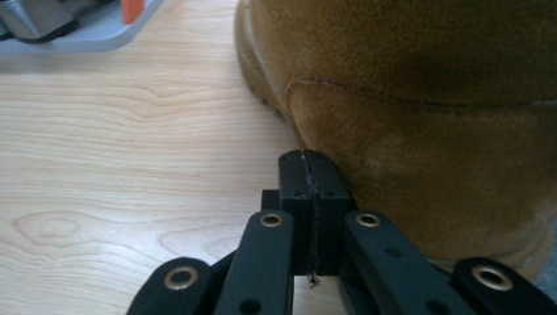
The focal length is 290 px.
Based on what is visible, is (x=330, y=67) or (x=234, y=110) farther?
(x=234, y=110)

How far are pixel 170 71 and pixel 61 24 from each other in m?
0.156

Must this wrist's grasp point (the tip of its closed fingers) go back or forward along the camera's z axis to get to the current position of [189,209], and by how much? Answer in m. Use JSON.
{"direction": "forward", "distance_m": 0.056}

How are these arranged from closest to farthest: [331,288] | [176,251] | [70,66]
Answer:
1. [331,288]
2. [176,251]
3. [70,66]

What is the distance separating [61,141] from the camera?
0.714 feet

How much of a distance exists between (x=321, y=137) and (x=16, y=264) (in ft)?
0.602

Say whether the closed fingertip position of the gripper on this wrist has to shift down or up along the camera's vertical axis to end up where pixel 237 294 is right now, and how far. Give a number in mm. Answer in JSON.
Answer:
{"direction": "down", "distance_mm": 18}

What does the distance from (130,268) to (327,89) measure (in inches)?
5.35

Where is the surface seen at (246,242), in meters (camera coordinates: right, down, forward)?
(-0.007, 0.019, 0.063)

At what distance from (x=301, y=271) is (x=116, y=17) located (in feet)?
1.206

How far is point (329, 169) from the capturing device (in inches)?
3.56

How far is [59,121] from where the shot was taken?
0.233 metres

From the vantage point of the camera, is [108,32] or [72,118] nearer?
[72,118]

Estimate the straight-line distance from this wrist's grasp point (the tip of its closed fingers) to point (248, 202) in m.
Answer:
0.063

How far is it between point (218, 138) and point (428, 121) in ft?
0.478

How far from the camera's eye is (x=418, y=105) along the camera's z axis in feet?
0.275

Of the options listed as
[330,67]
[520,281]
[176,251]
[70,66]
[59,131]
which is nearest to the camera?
[520,281]

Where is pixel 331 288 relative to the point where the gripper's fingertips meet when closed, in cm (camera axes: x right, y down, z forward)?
(1.6, 5.3, 1.7)

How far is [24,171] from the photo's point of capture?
20.2 cm

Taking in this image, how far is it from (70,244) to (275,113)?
151 mm

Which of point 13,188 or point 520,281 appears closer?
point 520,281

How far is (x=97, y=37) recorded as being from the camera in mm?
297

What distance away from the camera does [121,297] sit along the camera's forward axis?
141 mm

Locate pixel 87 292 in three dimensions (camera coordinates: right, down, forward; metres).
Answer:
(-0.097, 0.069, 0.144)

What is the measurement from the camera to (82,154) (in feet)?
0.677

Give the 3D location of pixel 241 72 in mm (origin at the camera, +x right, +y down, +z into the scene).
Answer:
(-31, -72, 246)

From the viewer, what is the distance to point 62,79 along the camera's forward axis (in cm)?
27.4
